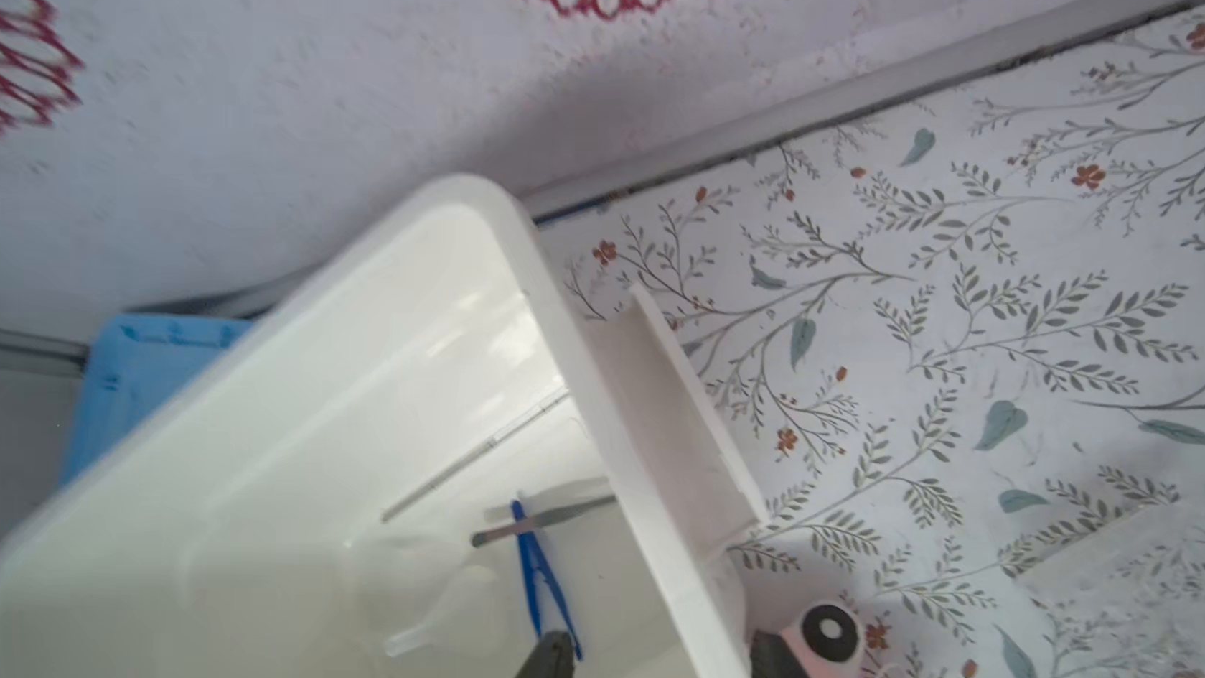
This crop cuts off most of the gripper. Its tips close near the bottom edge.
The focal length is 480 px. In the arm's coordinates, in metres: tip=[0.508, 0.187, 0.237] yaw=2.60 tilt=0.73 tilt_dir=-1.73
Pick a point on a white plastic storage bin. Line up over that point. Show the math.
White plastic storage bin: at (200, 597)
Going straight down, the gripper lands at: (705, 609)
Error right in the picture: about -0.337 m
Error up in the picture: about -0.029 m, ignoring height (the point only appears above the landing spot because of the viewpoint)
Picture right, in the arm's axes = (cos(yaw), sin(yaw)) = (cos(2.60), sin(2.60)) = (-0.857, 0.516)
Picture up, in the arm's axes = (-sin(yaw), cos(yaw)) = (-0.516, -0.857)
Move = error right * picture right + error up * picture up = -0.337 * (-0.857, 0.516) + (-0.029) * (-0.516, -0.857) = (0.304, -0.149) m
Target = tip + move = (0.508, 0.187) + (0.304, -0.149) = (0.812, 0.038) m
Distance to move = sqrt(0.304^2 + (-0.149)^2) = 0.339 m
Lined up before the move (within 0.02 m)? 0.339 >= 0.02, so no
